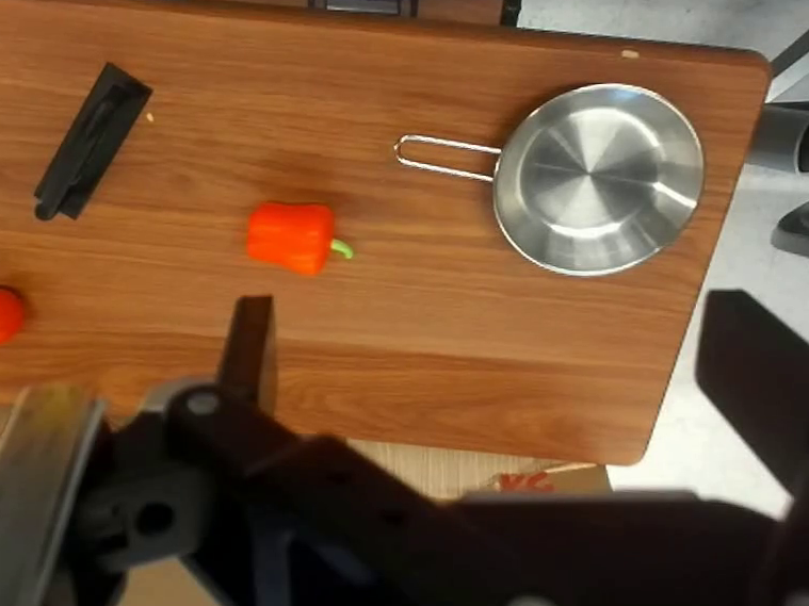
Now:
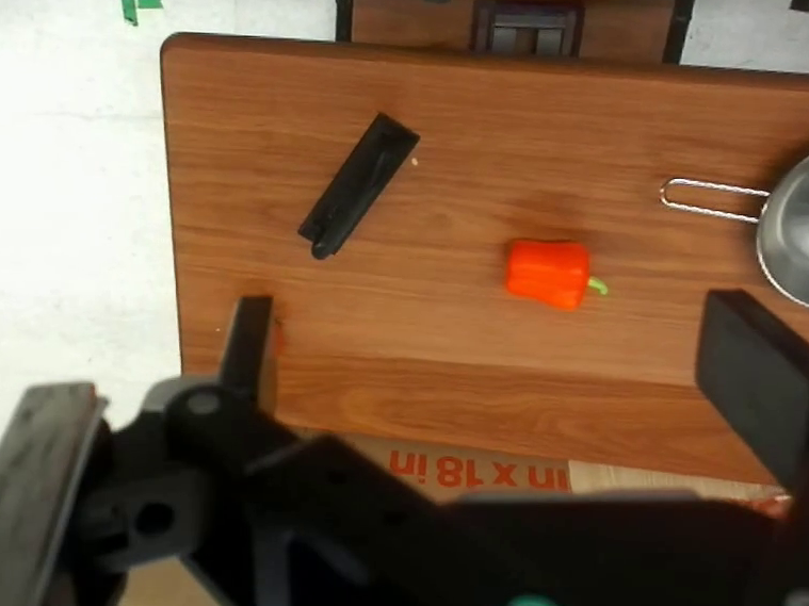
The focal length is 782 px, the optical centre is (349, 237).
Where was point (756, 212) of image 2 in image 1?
[490, 170]
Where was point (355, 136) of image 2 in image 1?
[85, 89]
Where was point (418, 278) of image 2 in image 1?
[167, 244]
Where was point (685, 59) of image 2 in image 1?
hidden
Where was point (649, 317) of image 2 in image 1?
[405, 284]
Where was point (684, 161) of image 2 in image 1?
[423, 118]
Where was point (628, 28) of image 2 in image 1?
[461, 15]
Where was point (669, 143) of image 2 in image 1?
[405, 99]
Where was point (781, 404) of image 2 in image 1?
on the gripper
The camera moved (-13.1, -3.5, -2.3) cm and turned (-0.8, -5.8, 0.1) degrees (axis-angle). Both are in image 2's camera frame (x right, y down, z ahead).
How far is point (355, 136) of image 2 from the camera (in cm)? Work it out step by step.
Same point in image 1: (85, 89)
Lens distortion: small
Corrected for the turn = (85, 89) rotated by (0.8, 5.8, -0.1) degrees = (170, 82)
Shift in x = 170 − 355 = -185 px
Pixels from centre = 170 − 349 = -179 px
Depth = (focal length × move right − pixels from centre × move ahead) ÷ shift = (782 × (-13.1) − (-179) × (-2.3)) ÷ (-185) = (-10244.2 − 411.7) ÷ (-185) = -10655.9 ÷ (-185) = 57.6 cm
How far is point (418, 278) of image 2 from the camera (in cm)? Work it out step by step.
Same point in image 1: (167, 244)
Lens distortion: small
Corrected for the turn = (167, 244) rotated by (0.8, 5.8, -0.1) degrees = (249, 233)
Shift in x = 249 − 418 = -169 px
Pixels from centre = 249 − 349 = -100 px
Depth = (focal length × move right − pixels from centre × move ahead) ÷ shift = (782 × (-13.1) − (-100) × (-2.3)) ÷ (-169) = (-10244.2 − 230) ÷ (-169) = -10474.2 ÷ (-169) = 62.0 cm
